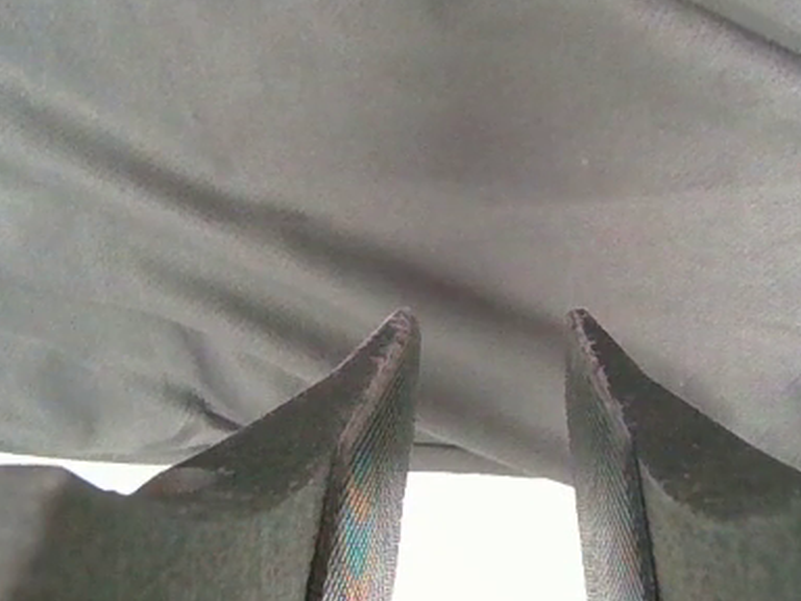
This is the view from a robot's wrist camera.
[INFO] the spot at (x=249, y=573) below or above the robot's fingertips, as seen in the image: below
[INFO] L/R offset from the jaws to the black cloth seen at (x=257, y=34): left: 5.1cm
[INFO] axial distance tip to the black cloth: 6.4cm
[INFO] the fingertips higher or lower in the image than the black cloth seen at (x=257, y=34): lower
